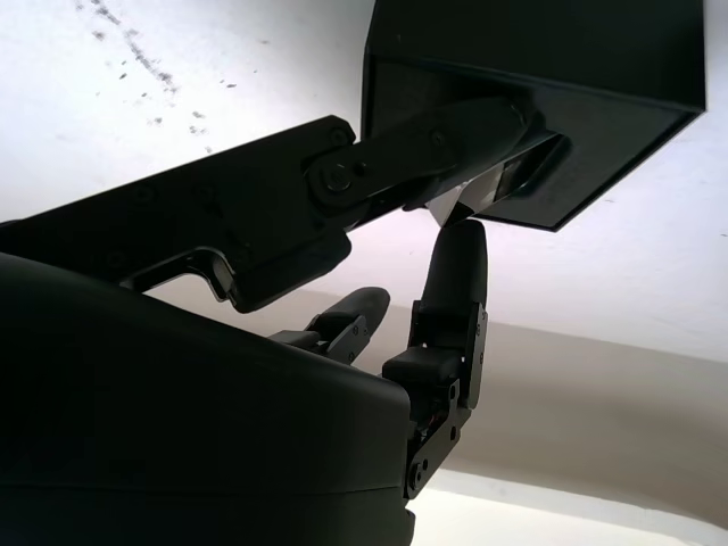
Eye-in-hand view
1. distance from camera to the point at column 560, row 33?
11.5 centimetres.
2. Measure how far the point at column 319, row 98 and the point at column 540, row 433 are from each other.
83.3 centimetres.
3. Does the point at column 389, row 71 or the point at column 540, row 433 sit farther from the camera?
The point at column 540, row 433.
